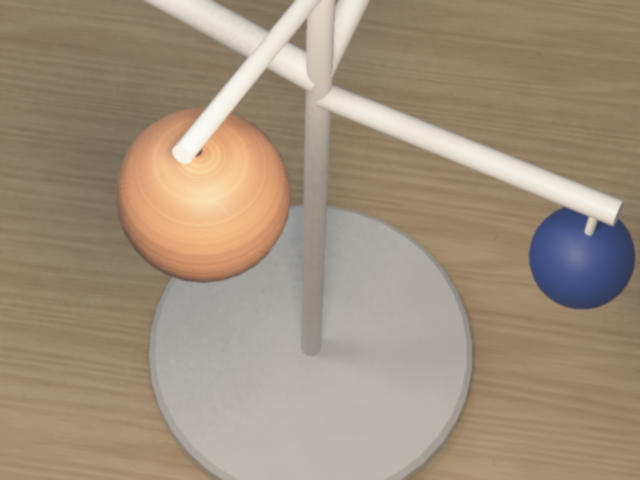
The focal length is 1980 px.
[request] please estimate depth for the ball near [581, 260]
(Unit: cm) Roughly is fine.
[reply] Approximately 72 cm.
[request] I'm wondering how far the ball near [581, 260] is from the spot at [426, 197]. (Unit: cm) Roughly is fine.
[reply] 29 cm
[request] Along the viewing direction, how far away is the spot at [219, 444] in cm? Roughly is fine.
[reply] Estimated at 94 cm.
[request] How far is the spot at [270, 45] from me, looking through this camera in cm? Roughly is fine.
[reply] About 64 cm from the camera.
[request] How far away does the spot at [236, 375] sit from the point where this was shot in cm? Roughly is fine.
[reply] It's about 95 cm away.
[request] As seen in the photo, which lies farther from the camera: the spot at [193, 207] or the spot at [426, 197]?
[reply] The spot at [426, 197] is the more distant one.
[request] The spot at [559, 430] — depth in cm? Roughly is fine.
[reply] 96 cm from the camera.
